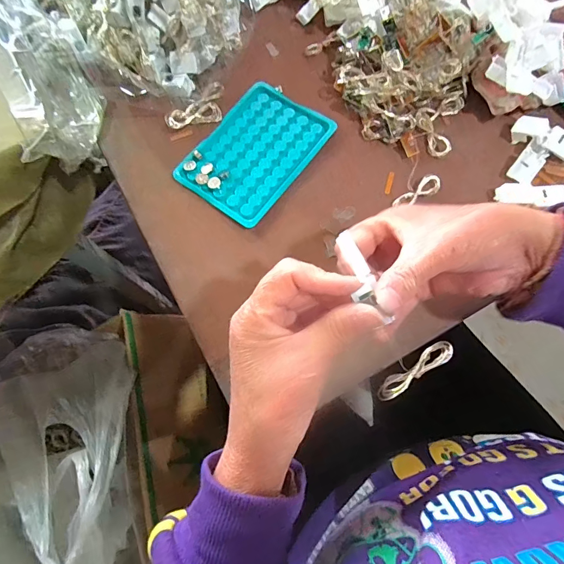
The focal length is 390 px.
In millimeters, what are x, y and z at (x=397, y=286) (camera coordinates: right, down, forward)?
(63, 3, 214)

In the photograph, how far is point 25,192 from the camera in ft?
1.215

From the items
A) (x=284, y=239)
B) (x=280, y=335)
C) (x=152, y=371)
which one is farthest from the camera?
(x=152, y=371)

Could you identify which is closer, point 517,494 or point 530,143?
point 517,494

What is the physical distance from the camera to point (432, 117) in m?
0.359

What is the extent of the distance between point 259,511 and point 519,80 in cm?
37.7

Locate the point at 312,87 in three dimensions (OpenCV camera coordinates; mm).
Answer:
(30, -193, 391)

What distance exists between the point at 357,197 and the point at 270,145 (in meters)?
0.096

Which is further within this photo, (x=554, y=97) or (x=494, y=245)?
(x=554, y=97)

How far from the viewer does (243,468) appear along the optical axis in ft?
0.701

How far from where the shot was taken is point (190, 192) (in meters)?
0.354

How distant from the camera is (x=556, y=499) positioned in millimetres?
210

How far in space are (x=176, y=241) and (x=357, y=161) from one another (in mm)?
176

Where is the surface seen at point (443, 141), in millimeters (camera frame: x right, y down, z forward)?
(143, -125, 349)

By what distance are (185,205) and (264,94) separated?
0.137m

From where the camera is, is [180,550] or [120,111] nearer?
[180,550]

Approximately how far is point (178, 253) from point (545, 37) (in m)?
0.364

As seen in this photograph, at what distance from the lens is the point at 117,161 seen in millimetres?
376

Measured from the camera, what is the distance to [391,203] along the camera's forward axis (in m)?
0.339

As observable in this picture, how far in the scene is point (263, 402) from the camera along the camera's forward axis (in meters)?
0.210

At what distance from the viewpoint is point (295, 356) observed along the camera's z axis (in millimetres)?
216

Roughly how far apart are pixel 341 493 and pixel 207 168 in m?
0.312

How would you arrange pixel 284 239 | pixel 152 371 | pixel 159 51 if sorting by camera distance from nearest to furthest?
pixel 284 239, pixel 159 51, pixel 152 371
